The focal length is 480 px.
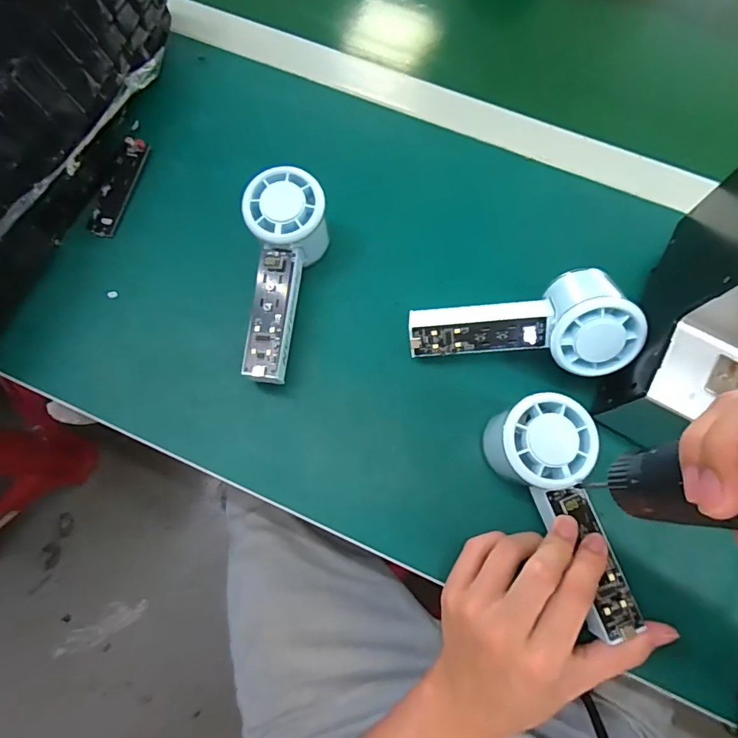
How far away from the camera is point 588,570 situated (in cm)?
27.4

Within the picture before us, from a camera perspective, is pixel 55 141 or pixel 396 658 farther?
pixel 396 658

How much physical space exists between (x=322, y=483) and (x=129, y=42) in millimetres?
399

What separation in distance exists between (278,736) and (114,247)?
1.580 ft

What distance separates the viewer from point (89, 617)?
0.994 metres

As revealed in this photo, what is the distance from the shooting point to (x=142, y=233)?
40.2 centimetres

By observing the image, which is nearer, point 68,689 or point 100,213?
point 100,213

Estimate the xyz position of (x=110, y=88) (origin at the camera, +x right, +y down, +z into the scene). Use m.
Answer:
(-0.213, -0.232, 0.395)

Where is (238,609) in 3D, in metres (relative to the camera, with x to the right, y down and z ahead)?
(-0.158, 0.292, 0.583)

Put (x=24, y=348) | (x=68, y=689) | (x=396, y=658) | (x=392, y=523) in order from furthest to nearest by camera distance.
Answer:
(x=68, y=689), (x=396, y=658), (x=24, y=348), (x=392, y=523)

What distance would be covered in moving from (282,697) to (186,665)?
2.317 ft

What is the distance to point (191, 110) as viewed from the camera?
0.432 meters

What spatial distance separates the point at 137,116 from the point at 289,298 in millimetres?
237

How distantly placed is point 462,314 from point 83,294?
298mm

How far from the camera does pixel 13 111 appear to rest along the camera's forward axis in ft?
1.071

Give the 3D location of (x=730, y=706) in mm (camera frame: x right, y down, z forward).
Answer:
(224, 209, 297)

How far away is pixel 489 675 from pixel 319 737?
28.1 cm

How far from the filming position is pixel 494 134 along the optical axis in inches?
16.76

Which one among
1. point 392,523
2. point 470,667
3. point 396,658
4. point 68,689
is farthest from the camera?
point 68,689

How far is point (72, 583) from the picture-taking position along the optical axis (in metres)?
1.029

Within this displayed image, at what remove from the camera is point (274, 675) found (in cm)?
49.2

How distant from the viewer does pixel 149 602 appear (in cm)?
102.6

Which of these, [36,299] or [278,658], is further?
[278,658]
